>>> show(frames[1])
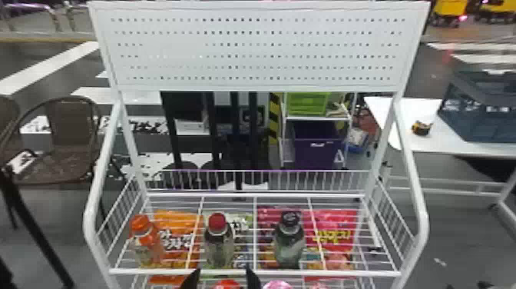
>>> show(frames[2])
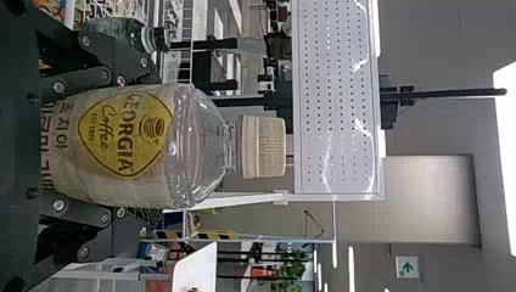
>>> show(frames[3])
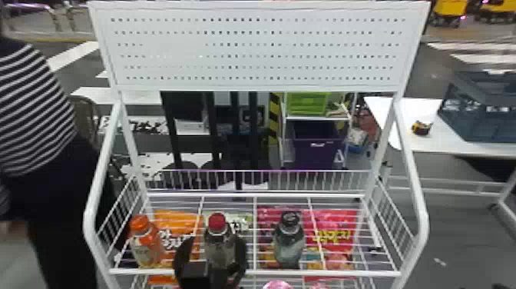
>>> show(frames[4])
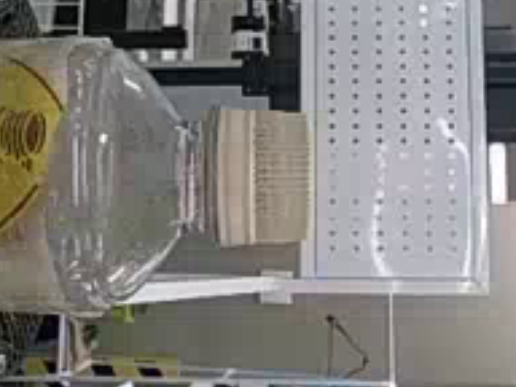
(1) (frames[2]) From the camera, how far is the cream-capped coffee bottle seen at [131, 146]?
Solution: The cream-capped coffee bottle seen at [131, 146] sits about 3.7 in away.
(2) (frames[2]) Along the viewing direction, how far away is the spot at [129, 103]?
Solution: 3.8 in.
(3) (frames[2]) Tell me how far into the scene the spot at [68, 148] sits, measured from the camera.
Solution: 3.8 in from the camera.
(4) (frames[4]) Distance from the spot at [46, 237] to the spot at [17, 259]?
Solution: They're about 0.3 in apart.
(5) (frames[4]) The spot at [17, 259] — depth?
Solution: I'd estimate 4.1 in.
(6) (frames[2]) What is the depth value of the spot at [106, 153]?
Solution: Maybe 3.7 in.
